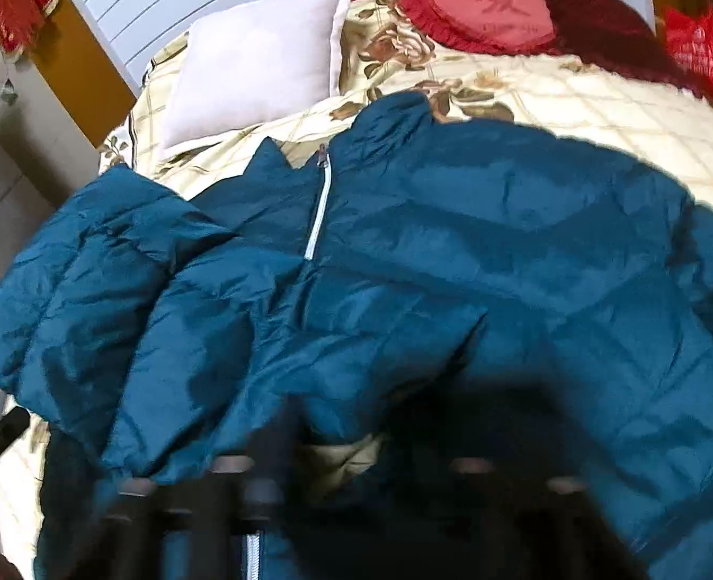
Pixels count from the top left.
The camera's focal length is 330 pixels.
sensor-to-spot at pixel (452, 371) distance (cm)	13.5
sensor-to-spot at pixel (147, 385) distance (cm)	12.6
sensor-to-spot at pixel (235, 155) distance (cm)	44.6
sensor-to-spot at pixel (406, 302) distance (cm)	14.3
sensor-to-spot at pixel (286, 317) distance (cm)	15.6
